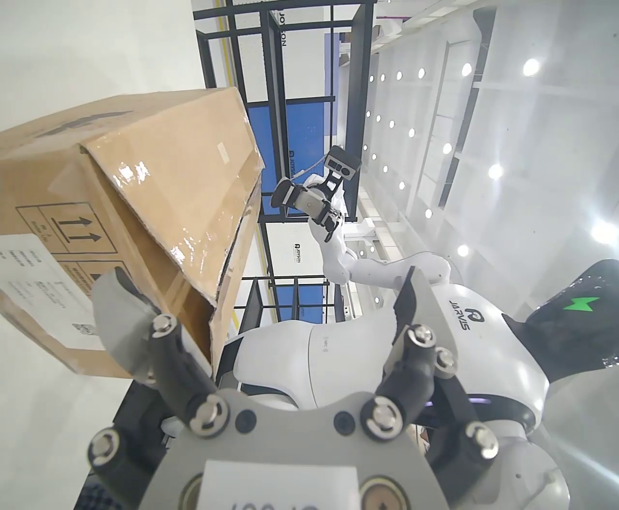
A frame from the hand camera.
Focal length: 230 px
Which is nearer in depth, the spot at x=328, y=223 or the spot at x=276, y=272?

spot at x=328, y=223

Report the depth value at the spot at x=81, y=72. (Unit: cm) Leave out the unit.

24.4

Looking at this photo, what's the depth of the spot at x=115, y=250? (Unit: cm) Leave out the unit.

12.8

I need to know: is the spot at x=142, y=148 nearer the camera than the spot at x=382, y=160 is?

yes

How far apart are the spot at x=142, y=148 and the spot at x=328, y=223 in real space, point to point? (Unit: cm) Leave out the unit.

37.5

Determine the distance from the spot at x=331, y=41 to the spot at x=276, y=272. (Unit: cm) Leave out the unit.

323.3

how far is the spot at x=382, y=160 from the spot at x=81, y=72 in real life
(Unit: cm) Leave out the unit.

694.6

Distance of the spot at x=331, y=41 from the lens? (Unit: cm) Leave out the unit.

215.2

